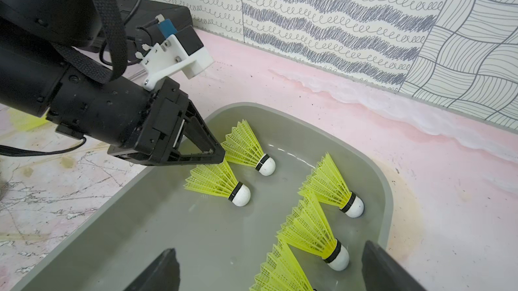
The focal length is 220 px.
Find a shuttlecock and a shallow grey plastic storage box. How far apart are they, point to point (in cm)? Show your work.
Shuttlecock: at (242, 147), depth ≈ 30.6 cm
Shallow grey plastic storage box: at (155, 217), depth ≈ 27.8 cm
Offset in the image plane ≈ 13.4 cm
Depth offset = 30.6 − 27.8 = 2.8 cm
Total distance = √(offset in the image plane² + depth offset²) = √(13.4² + 2.8²) = 13.7 cm
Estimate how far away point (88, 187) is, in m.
0.310
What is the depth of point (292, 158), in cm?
34.2
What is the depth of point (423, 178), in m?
0.334
